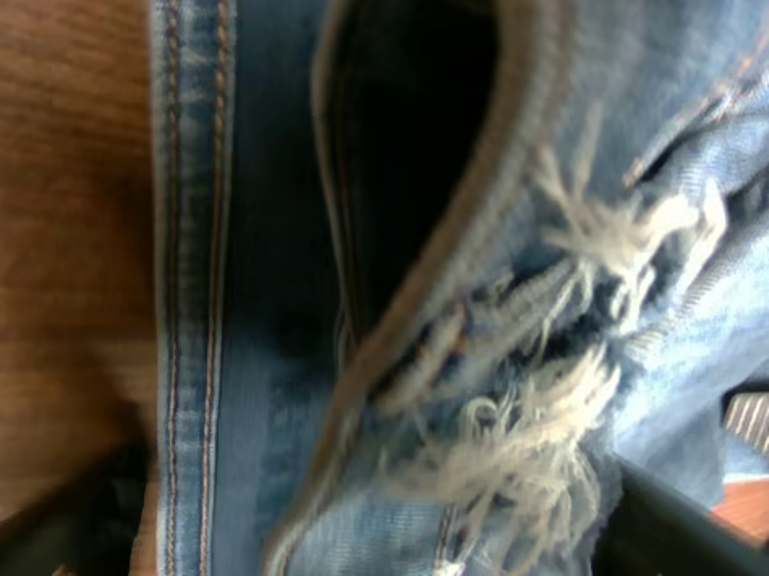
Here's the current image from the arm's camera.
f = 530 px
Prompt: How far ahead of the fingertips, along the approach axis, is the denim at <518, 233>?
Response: Around 2.7cm.

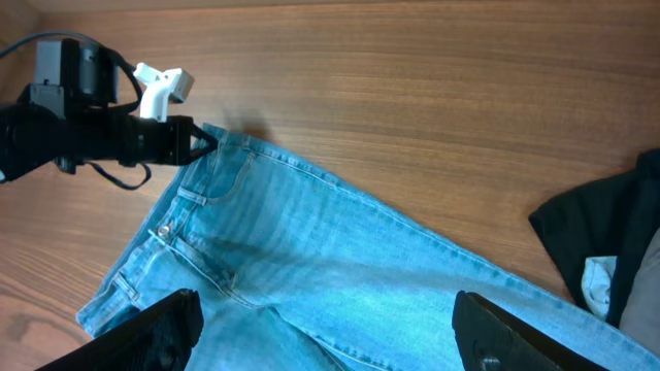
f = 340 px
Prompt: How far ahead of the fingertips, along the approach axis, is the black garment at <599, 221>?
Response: Around 24.5cm.

